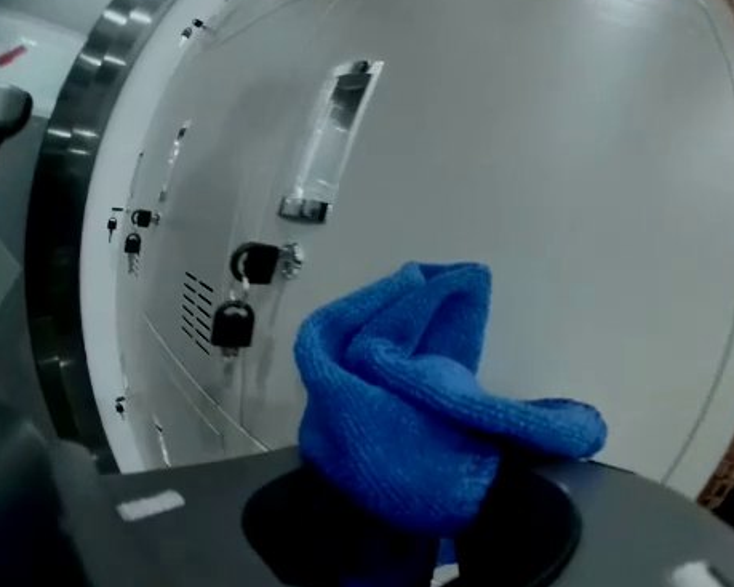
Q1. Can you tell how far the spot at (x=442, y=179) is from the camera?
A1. 9.6 cm

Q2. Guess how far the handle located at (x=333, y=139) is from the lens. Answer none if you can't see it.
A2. 12.7 cm

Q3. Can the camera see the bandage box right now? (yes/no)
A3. No

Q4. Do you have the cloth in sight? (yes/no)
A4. Yes

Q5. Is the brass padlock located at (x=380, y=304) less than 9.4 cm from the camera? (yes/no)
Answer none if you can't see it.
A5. none

